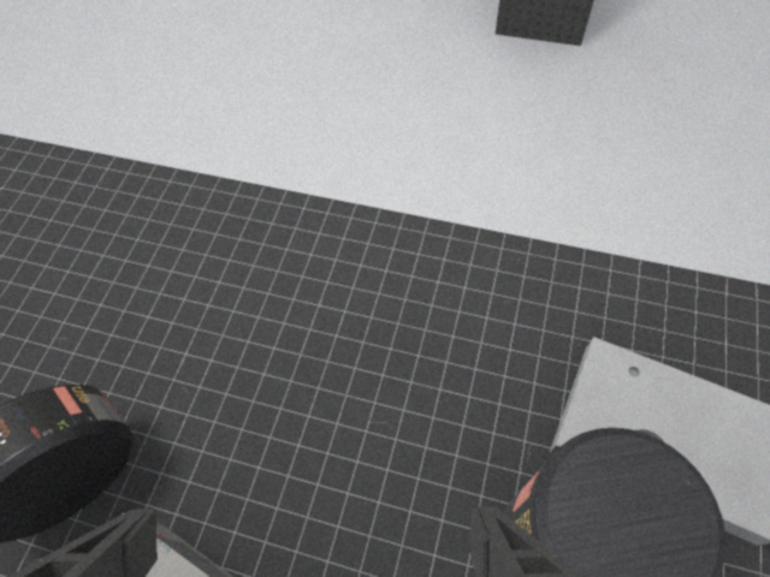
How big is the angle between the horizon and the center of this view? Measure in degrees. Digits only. 61
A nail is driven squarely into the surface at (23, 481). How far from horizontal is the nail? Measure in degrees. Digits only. 0
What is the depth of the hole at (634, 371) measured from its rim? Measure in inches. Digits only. 0.2
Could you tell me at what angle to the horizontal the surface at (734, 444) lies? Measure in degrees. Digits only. 0
